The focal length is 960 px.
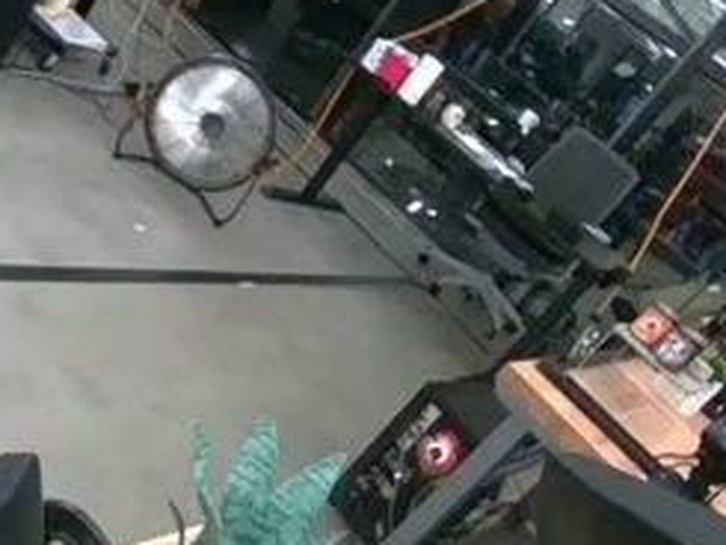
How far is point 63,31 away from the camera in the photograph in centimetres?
412.7

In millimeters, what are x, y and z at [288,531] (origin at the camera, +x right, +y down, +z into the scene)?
(-49, 169, 616)

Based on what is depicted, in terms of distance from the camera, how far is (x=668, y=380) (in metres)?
2.692

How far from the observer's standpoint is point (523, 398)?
227.2cm

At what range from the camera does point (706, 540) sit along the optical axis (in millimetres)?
85

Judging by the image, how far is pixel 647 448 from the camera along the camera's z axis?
228.6 cm

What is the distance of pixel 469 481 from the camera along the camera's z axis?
2.369 meters

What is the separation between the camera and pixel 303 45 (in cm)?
468.2

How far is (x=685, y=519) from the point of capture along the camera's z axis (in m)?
0.090

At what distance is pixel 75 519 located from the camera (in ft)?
2.364
